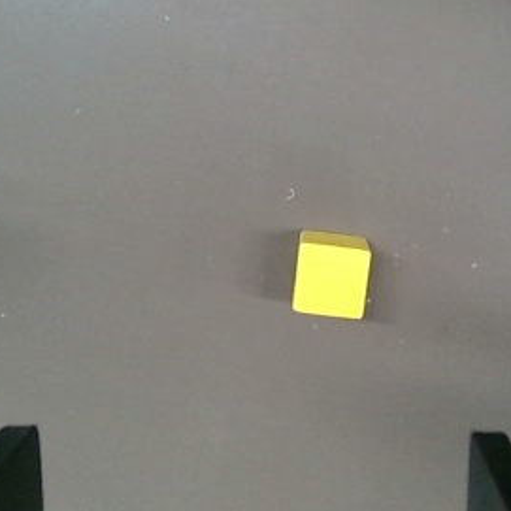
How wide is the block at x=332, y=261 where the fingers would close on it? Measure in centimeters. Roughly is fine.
5 cm
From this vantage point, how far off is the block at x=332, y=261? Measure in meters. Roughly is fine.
0.51 m
